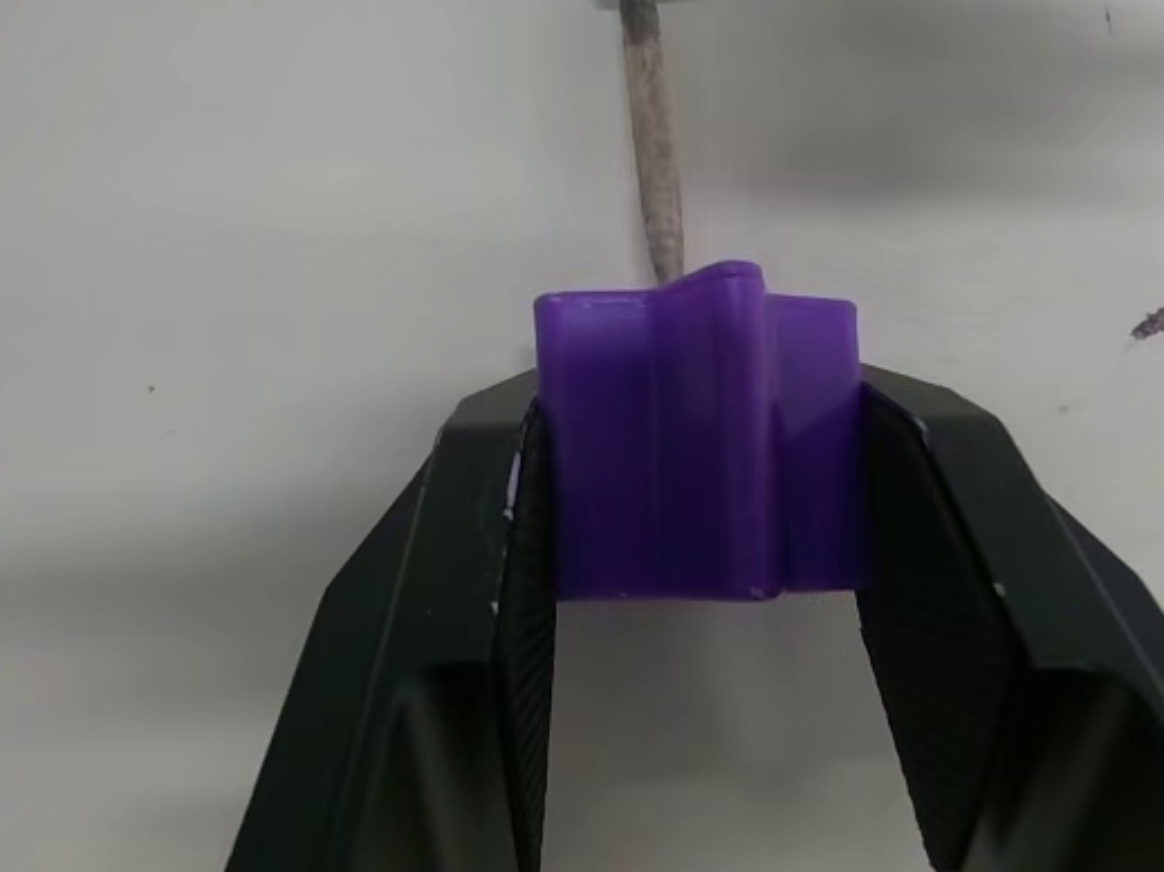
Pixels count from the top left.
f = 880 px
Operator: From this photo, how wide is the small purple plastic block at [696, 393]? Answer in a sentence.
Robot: My estimate is 0.029 m.
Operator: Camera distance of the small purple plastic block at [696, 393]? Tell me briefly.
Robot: 0.081 m, roughly.
